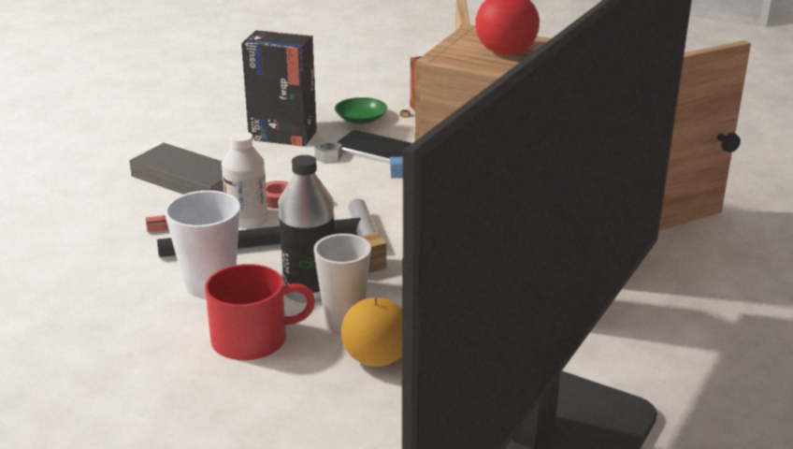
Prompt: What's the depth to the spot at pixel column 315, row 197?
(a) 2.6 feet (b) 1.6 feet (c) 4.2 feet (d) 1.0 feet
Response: c

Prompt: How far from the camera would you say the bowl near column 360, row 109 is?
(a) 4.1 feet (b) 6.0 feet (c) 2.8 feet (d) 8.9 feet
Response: b

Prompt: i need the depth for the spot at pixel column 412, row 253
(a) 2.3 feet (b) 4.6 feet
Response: a

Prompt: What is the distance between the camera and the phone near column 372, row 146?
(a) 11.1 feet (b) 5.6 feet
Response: b

